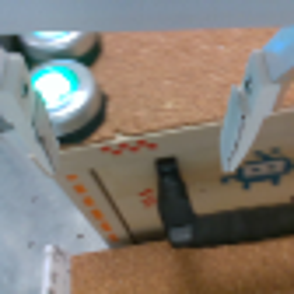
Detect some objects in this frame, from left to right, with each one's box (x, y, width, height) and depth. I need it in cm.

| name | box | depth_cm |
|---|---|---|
| silver round button light | [21, 32, 77, 31] | 33.1 |
| silver round button light | [32, 60, 73, 80] | 29.2 |

